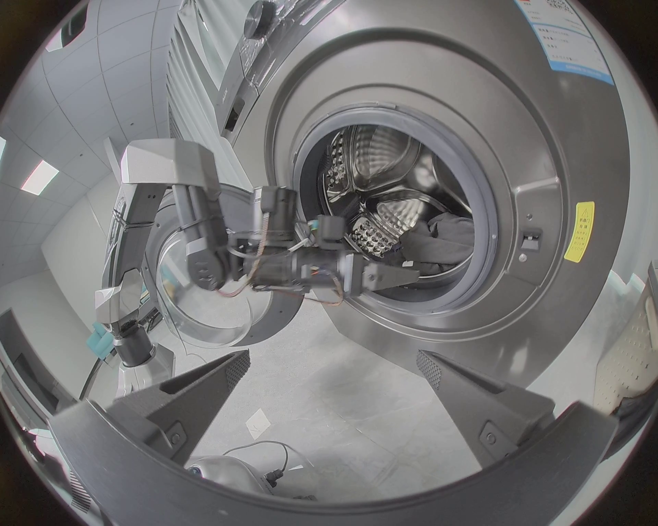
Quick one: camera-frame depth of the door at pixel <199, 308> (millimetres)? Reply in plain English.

405 millimeters, roughly.

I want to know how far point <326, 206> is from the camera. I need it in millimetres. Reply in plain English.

It's about 380 millimeters away.

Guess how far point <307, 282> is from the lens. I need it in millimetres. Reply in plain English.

Its depth is about 208 millimeters.

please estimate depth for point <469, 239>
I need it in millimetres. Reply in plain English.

Maybe 254 millimeters.

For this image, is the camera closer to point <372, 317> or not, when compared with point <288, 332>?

yes

